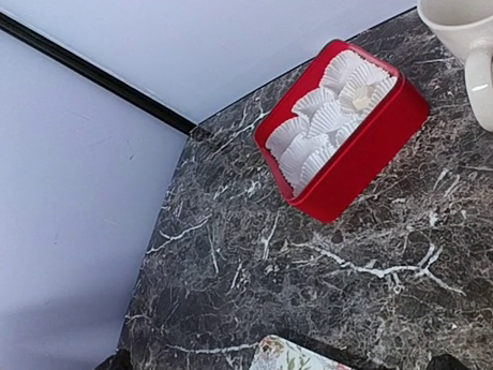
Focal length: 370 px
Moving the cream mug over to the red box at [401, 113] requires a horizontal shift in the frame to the left.
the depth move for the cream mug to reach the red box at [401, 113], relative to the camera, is farther
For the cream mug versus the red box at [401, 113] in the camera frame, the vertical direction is up.
